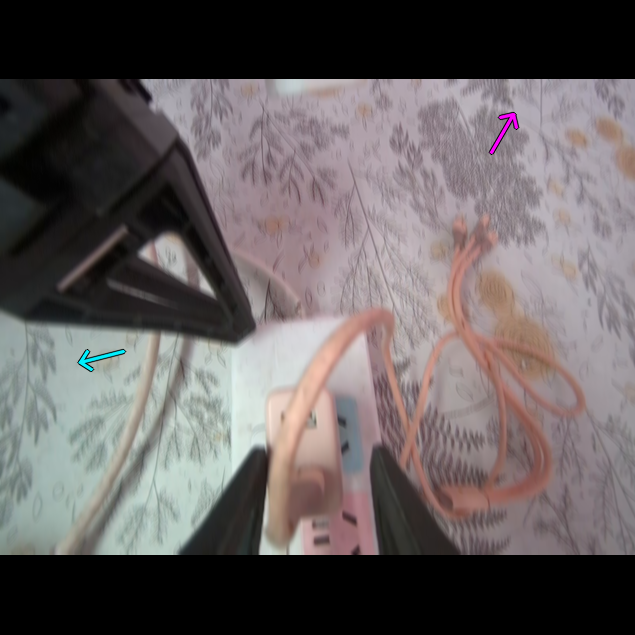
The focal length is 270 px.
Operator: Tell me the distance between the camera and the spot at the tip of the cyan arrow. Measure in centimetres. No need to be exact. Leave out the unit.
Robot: 17
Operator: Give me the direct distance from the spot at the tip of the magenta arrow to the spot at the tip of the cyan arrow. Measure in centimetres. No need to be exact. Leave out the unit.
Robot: 41
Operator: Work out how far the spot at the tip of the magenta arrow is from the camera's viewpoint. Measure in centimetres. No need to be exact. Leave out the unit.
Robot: 26
